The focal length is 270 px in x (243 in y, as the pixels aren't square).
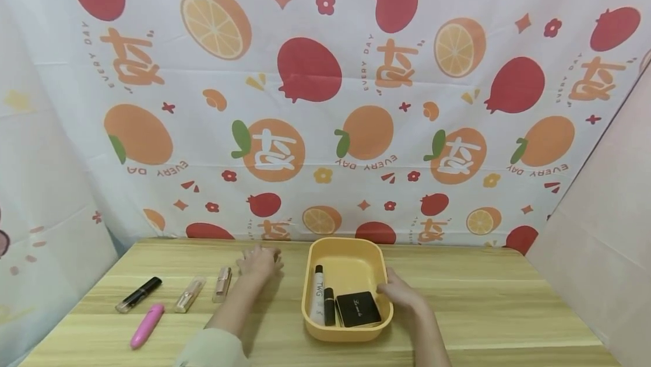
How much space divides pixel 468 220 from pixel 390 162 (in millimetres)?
309

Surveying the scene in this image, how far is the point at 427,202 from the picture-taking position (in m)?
0.681

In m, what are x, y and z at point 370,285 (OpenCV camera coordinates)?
(0.100, 0.254, 0.605)

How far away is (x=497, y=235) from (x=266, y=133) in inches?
27.07

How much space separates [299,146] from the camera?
58.6 cm

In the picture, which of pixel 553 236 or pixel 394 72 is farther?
pixel 553 236

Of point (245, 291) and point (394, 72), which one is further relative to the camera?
point (394, 72)

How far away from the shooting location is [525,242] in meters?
0.727

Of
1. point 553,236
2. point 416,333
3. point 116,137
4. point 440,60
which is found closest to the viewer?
point 416,333

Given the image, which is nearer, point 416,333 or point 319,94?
point 416,333

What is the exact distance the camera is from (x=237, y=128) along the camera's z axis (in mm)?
548

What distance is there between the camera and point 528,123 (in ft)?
1.869

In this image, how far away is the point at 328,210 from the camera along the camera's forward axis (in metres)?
0.681

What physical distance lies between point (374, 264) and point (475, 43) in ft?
1.748

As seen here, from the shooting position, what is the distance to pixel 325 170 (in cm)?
62.2

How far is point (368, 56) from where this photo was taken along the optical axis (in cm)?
48.5

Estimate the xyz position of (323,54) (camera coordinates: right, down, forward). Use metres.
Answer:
(-0.002, -0.248, 0.482)

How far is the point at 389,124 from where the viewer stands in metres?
0.566

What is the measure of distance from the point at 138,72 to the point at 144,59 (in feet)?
0.089

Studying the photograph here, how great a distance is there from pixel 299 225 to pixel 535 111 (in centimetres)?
61.3

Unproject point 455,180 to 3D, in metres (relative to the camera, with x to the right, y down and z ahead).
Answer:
(0.319, -0.008, 0.645)

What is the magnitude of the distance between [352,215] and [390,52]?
16.10 inches

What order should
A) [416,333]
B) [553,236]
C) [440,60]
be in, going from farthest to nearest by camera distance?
[553,236]
[440,60]
[416,333]
